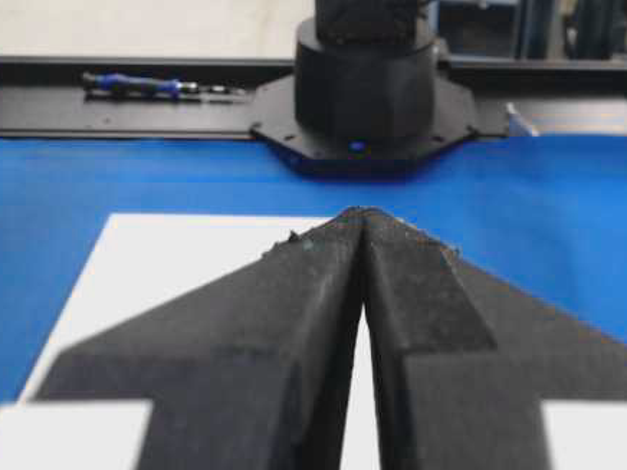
**How far is point <134, 370> from me, looking through this camera?
A: 6.5 cm
B: 3.4 cm
C: 12.2 cm**
A

**How far is point <365, 196> from me, looking through this camera?
A: 34.0 cm
B: 16.2 cm
C: 71.4 cm
D: 7.7 cm**
C

**How far is point <190, 235> from me, looking through this camera?
A: 24.9 cm
B: 107.4 cm
C: 40.5 cm
D: 66.0 cm**
D

**How far is point <87, 97> from me, looking through this camera?
A: 11.4 cm
B: 22.5 cm
C: 88.2 cm
D: 44.6 cm**
C

